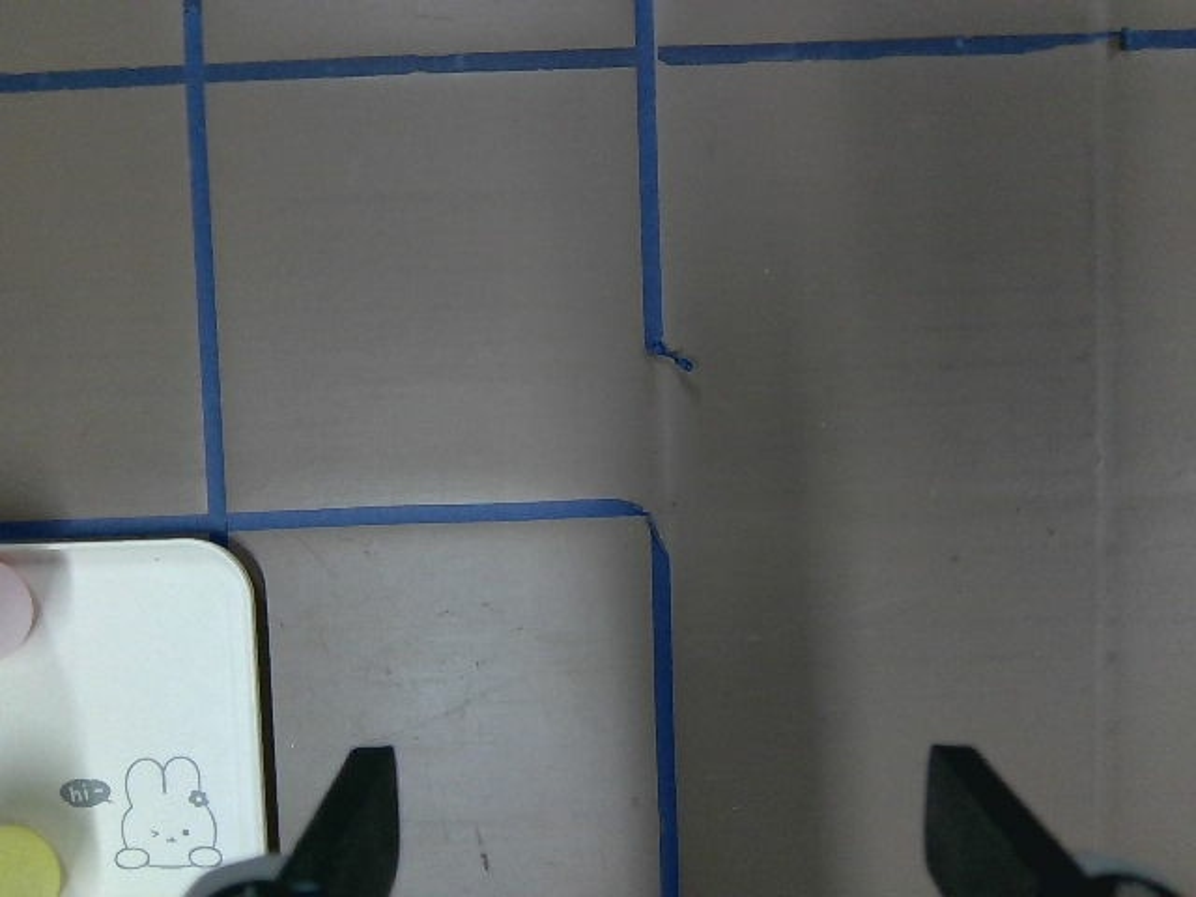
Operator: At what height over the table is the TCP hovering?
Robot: 30.8cm.
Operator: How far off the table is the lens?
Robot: 46.6cm.
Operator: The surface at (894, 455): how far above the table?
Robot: 0.0cm.
